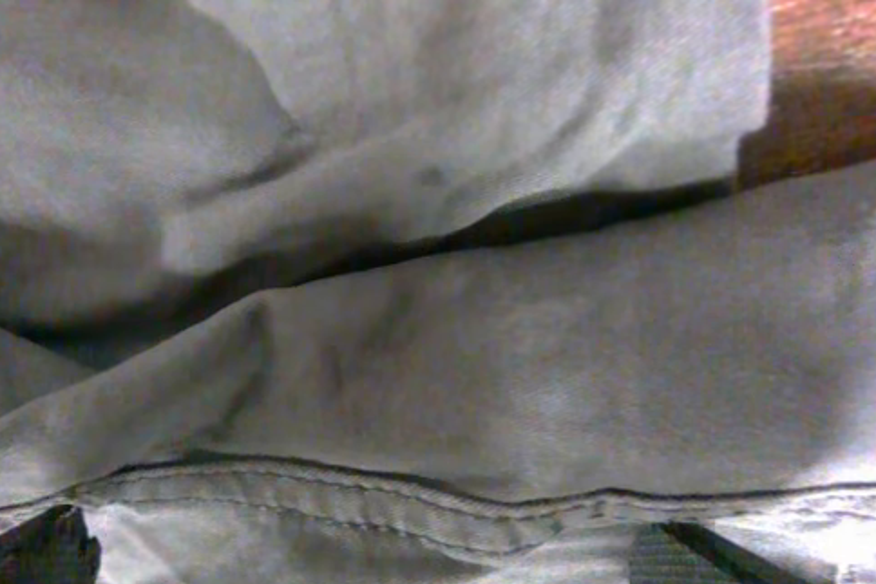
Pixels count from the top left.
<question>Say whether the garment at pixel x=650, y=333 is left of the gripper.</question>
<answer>Nope</answer>
